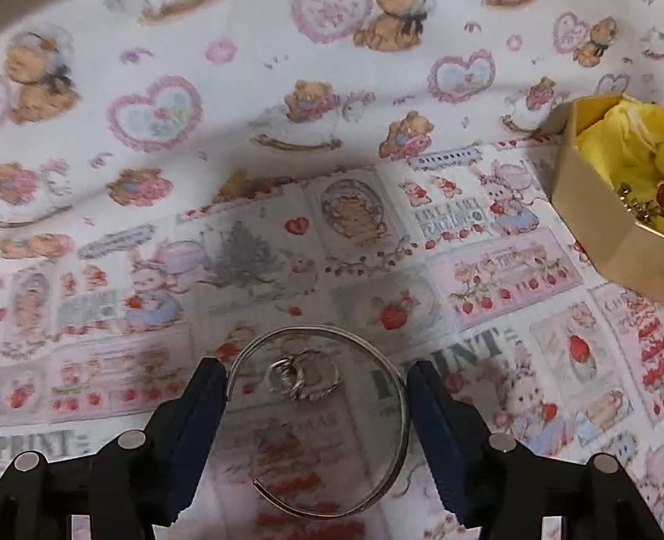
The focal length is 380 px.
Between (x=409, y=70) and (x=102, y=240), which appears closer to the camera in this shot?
(x=409, y=70)

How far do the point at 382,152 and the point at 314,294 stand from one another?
81 mm

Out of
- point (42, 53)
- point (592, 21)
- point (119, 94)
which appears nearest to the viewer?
point (42, 53)

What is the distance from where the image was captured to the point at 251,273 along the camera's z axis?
0.514ft

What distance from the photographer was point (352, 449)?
0.395 ft

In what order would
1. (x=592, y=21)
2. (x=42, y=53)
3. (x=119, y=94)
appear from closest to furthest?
(x=42, y=53) → (x=119, y=94) → (x=592, y=21)

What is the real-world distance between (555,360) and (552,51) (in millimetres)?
150

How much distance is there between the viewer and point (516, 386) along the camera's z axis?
127mm

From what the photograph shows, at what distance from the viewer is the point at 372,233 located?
165 millimetres

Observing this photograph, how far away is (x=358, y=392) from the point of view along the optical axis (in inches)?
5.16

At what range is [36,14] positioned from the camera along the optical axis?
70 millimetres

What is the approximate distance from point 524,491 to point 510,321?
0.10 meters

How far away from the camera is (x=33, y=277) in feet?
0.52

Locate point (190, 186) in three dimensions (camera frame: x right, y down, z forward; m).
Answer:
(-0.065, -0.039, 0.164)

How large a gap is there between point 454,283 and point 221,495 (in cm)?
12.2

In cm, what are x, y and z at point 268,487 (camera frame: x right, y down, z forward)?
(-2.1, 7.4, 11.3)

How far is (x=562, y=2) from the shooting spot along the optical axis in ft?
0.40

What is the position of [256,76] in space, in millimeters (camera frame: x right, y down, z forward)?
(-27, -71, 124)

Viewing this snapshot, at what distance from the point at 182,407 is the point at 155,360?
0.06m

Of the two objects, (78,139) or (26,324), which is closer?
(78,139)

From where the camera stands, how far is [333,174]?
7.12 inches

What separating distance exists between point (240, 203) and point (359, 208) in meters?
0.06

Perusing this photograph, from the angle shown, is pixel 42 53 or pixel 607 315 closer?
pixel 42 53
